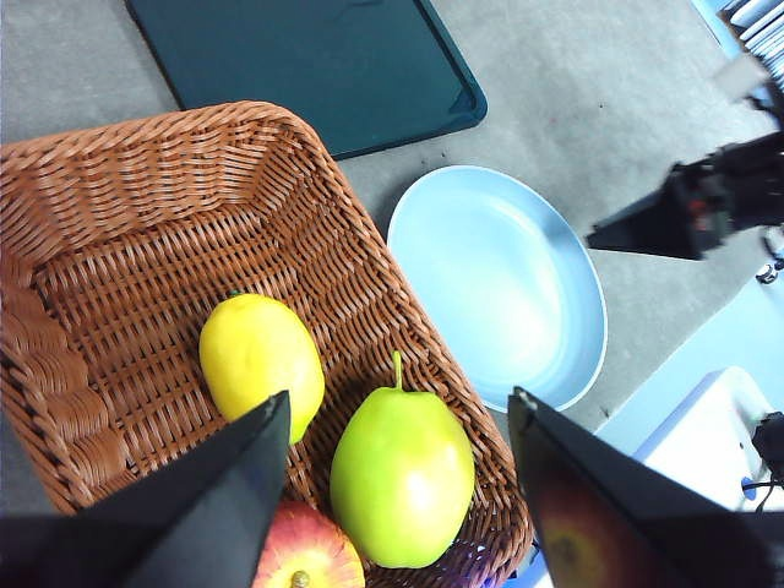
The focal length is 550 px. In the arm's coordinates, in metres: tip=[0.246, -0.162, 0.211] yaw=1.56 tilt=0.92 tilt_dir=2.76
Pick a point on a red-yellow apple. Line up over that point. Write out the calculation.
Red-yellow apple: pixel (305, 551)
Going straight down, the gripper lands at: (238, 503)
Error right in the picture ≈ 0.022 m
Error up in the picture ≈ -0.024 m
Picture right, in the arm's axes = (cos(yaw), sin(yaw)) = (cos(1.56), sin(1.56)) = (0.011, 1.000)
Picture up, in the arm's axes = (-sin(yaw), cos(yaw)) = (-1.000, 0.011)
Move = error right × picture right + error up × picture up = 0.022 × (0.011, 1.000) + (-0.024) × (-1.000, 0.011) = (0.024, 0.022) m
Target = tip + move = (0.246, -0.162) + (0.024, 0.022) = (0.270, -0.140) m
Length of the move = √(0.024² + 0.022²) = 0.033 m
Lined up before moving (within 0.02 m)? 0.033 ≥ 0.02, so no
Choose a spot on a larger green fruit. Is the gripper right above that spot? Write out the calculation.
Larger green fruit: pixel (402, 478)
Going straight down, the gripper lands at: (238, 503)
Error right in the picture ≈ 0.062 m
Error up in the picture ≈ 0.007 m
Picture right, in the arm's axes = (cos(yaw), sin(yaw)) = (cos(1.56), sin(1.56)) = (0.011, 1.000)
Picture up, in the arm's axes = (-sin(yaw), cos(yaw)) = (-1.000, 0.011)
Move = error right × picture right + error up × picture up = 0.062 × (0.011, 1.000) + 0.007 × (-1.000, 0.011) = (-0.006, 0.062) m
Target = tip + move = (0.246, -0.162) + (-0.006, 0.062) = (0.240, -0.100) m
Length of the move = √((-0.006)² + 0.062²) = 0.062 m
Lined up (within 0.02 m)? 0.062 ≥ 0.02, so no
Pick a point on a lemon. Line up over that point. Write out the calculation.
Lemon: pixel (261, 358)
Going straight down, the gripper lands at: (238, 503)
Error right in the picture ≈ -0.009 m, after correcting for the viewing angle (in raw pixels, the point is right of the landing spot)
Error up in the picture ≈ 0.059 m
Picture right, in the arm's axes = (cos(yaw), sin(yaw)) = (cos(1.56), sin(1.56)) = (0.011, 1.000)
Picture up, in the arm's axes = (-sin(yaw), cos(yaw)) = (-1.000, 0.011)
Move = error right × picture right + error up × picture up = -0.009 × (0.011, 1.000) + 0.059 × (-1.000, 0.011) = (-0.059, -0.008) m
Target = tip + move = (0.246, -0.162) + (-0.059, -0.008) = (0.187, -0.170) m
Length of the move = √((-0.059)² + (-0.008)²) = 0.060 m
Lined up before moving (within 0.02 m)? 0.060 ≥ 0.02, so no
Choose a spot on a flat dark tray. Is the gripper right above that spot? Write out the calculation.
Flat dark tray: pixel (305, 67)
Going straight down, the gripper lands at: (238, 503)
Error right in the picture ≈ 0.009 m
Error up in the picture ≈ 0.315 m
Picture right, in the arm's axes = (cos(yaw), sin(yaw)) = (cos(1.56), sin(1.56)) = (0.011, 1.000)
Picture up, in the arm's axes = (-sin(yaw), cos(yaw)) = (-1.000, 0.011)
Move = error right × picture right + error up × picture up = 0.009 × (0.011, 1.000) + 0.315 × (-1.000, 0.011) = (-0.315, 0.012) m
Target = tip + move = (0.246, -0.162) + (-0.315, 0.012) = (-0.069, -0.150) m
Length of the move = √((-0.315)² + 0.012²) = 0.315 m
Lined up (within 0.02 m)? 0.315 ≥ 0.02, so no
